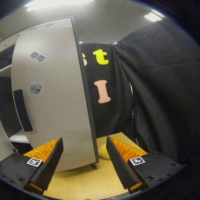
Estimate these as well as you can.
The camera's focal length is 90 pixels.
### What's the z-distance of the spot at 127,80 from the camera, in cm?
About 108.1 cm.

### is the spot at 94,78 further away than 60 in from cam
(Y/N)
N

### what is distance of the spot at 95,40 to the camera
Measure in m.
The spot at 95,40 sits about 1.106 m away.

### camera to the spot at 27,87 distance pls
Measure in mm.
The camera is 226 mm from the spot at 27,87.

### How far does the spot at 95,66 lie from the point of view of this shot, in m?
1.023 m or so.

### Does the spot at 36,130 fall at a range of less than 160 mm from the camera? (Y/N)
N

